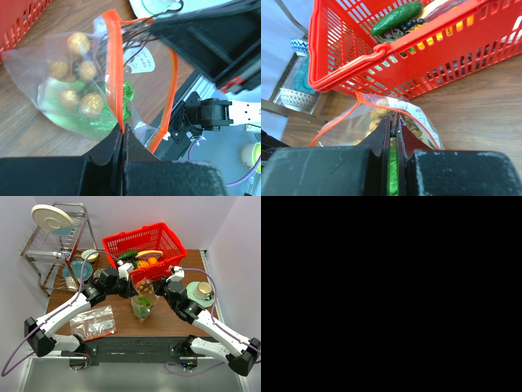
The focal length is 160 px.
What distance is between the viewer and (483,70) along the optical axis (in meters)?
0.392

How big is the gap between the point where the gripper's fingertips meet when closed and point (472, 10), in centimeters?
17.3

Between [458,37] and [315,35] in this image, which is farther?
[315,35]

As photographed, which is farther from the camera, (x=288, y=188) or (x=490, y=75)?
(x=490, y=75)

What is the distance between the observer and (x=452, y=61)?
321mm

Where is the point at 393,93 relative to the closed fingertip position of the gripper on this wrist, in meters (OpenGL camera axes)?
(-0.001, 0.034, -0.236)

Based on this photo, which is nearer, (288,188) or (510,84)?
(288,188)

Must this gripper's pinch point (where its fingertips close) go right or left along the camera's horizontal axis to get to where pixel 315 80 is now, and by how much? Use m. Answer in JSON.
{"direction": "left", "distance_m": 0.138}

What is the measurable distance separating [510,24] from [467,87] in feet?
0.539

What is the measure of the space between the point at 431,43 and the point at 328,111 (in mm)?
469

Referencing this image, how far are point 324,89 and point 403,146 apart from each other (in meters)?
0.238

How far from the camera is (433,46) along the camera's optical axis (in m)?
0.260

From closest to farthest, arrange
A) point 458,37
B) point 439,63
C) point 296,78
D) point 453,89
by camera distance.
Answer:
point 458,37, point 439,63, point 453,89, point 296,78

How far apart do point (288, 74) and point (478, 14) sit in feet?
2.463

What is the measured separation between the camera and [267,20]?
64.7 cm

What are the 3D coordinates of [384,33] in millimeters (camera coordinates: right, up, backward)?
(-31, 198, -474)

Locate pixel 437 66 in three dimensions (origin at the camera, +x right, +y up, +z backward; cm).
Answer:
(8.5, 6.9, -32.2)

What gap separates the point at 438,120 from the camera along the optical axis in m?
0.397

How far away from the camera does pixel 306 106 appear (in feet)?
1.729

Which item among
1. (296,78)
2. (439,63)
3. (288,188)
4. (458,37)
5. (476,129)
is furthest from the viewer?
(296,78)

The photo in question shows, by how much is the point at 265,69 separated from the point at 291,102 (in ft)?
0.923

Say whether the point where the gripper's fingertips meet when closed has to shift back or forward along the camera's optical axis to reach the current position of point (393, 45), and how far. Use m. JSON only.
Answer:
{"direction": "forward", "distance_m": 0.079}

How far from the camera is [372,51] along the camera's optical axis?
55.1cm

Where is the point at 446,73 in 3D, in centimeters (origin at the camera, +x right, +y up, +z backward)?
(11.6, 6.1, -35.7)

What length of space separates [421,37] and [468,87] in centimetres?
23.2

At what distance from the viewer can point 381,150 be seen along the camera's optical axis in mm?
73

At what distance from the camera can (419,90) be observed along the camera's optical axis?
404 mm
